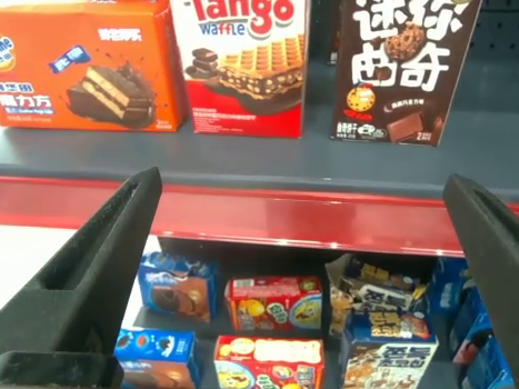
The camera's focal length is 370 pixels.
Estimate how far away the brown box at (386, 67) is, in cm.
27.3
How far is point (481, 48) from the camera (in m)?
0.467
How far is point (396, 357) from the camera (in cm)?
47.4
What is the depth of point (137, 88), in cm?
30.6
